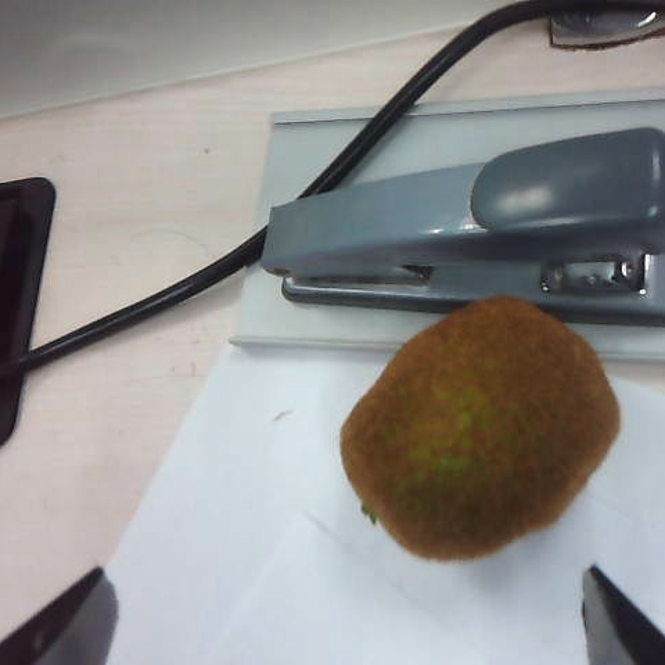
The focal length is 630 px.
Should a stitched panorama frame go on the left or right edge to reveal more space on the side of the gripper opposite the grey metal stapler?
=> left
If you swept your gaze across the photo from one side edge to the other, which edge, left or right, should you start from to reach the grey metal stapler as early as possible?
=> right
